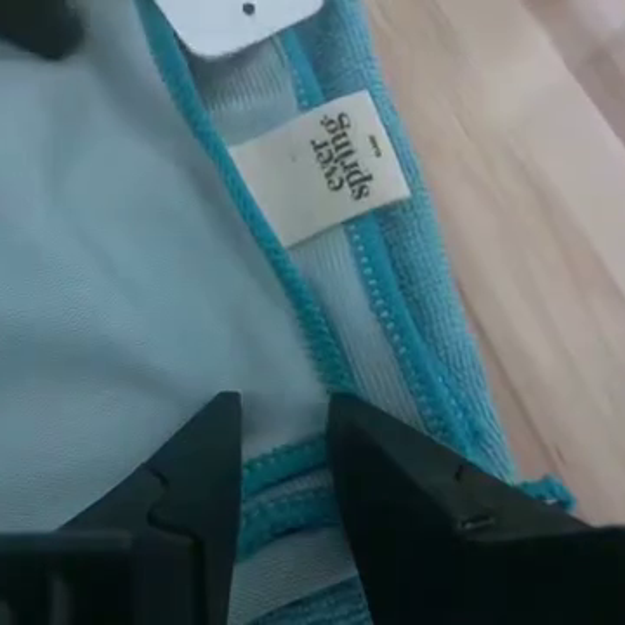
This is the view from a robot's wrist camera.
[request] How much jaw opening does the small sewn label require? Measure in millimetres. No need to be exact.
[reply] Approx. 33 mm.
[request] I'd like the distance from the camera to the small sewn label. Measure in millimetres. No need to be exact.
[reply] Approx. 124 mm.
